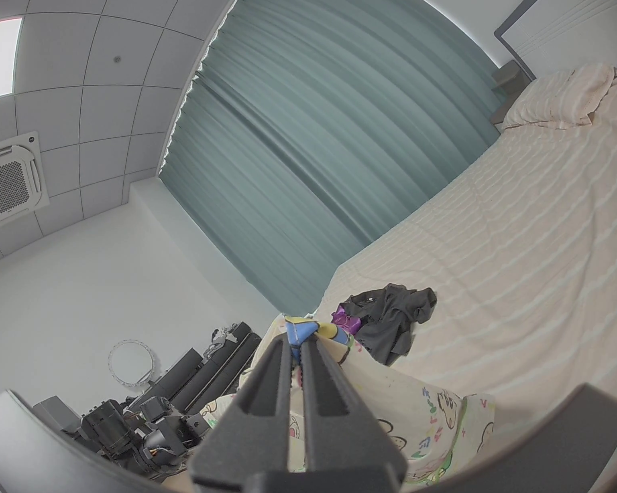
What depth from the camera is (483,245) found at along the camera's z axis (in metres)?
0.56

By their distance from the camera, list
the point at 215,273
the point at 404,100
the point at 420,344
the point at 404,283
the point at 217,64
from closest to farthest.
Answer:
1. the point at 420,344
2. the point at 404,283
3. the point at 404,100
4. the point at 217,64
5. the point at 215,273

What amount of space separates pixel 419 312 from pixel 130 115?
9.007ft

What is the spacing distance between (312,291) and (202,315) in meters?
1.43

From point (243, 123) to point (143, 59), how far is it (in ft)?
3.83

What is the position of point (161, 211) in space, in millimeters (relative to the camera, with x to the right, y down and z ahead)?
(-1929, -434, 2309)

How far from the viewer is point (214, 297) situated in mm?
2360

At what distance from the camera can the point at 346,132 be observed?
1480 mm

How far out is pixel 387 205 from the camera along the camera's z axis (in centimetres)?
163.3

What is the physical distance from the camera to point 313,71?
1321 millimetres

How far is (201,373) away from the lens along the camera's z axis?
1.73 metres

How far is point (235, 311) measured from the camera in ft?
7.70

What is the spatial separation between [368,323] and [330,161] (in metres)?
1.37

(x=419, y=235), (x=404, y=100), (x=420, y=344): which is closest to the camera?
(x=420, y=344)

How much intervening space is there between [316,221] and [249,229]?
819mm

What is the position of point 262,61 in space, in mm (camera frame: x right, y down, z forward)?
(-375, -1617, 1385)

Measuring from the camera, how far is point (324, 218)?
74.50 inches

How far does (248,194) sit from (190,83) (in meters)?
1.49

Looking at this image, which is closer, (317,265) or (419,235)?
(419,235)

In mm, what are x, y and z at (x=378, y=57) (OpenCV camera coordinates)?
(546, -1360, 1126)

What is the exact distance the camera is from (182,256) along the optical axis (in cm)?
227.7

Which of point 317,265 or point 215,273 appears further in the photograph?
point 215,273

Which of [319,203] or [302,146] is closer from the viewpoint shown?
[302,146]
